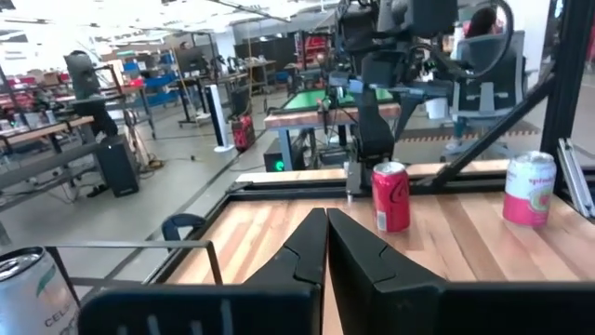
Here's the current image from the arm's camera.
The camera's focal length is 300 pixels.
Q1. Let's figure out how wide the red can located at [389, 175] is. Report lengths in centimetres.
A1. 6.2 centimetres, roughly.

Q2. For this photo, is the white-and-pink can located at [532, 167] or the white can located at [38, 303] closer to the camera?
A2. That would be the white can.

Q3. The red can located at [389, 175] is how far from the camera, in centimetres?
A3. 52.1 centimetres from the camera.

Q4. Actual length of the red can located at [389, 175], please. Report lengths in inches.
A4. I'd guess 5.1 inches.

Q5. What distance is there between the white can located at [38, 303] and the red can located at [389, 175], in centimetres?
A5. Somewhere around 47.5 centimetres.

